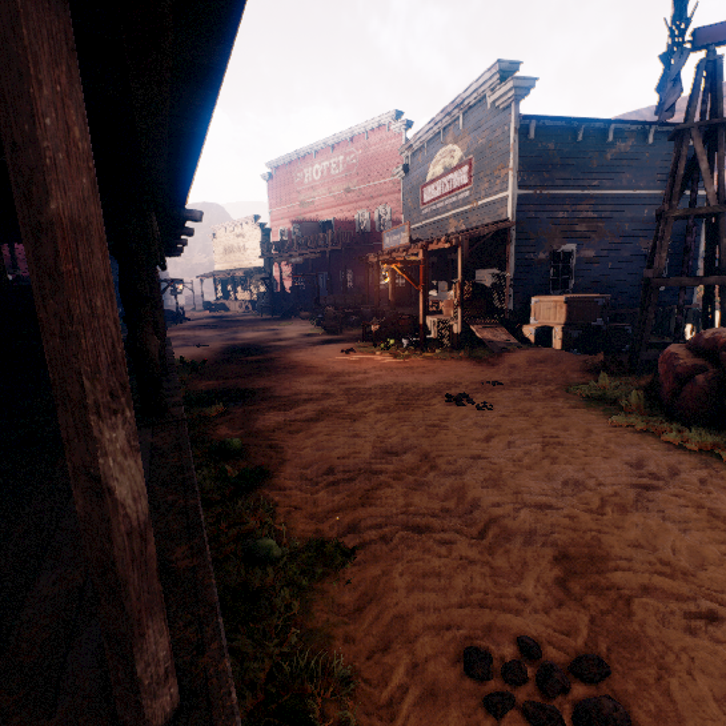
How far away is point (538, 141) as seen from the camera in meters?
13.8

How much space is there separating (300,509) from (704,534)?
401 centimetres

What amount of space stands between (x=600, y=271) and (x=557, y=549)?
1398 centimetres

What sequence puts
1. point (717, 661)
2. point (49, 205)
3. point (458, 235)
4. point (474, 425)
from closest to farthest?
point (49, 205)
point (717, 661)
point (474, 425)
point (458, 235)

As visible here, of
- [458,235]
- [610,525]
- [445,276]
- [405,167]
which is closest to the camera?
[610,525]

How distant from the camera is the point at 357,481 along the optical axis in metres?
5.39

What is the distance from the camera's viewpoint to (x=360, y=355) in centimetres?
1455

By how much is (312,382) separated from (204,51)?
8.86 m

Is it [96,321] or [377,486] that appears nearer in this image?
[96,321]

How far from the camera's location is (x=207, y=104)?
2.80 meters

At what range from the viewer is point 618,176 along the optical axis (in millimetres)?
14776

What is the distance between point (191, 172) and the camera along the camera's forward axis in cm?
440

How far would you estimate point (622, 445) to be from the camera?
6.24 m

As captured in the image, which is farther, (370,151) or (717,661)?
(370,151)

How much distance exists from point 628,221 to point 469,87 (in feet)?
23.8

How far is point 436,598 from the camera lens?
11.0 feet

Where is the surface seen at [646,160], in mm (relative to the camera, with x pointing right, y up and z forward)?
(9694, 6905, 14961)

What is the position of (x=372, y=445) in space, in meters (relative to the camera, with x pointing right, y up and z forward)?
(0.14, -1.28, 6.54)

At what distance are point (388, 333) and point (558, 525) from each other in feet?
45.2

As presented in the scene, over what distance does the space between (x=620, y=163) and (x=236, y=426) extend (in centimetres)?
1521

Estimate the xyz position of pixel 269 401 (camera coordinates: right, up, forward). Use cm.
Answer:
(-204, -85, 925)

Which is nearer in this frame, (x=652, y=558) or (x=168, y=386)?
(x=652, y=558)

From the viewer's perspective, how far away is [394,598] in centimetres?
334
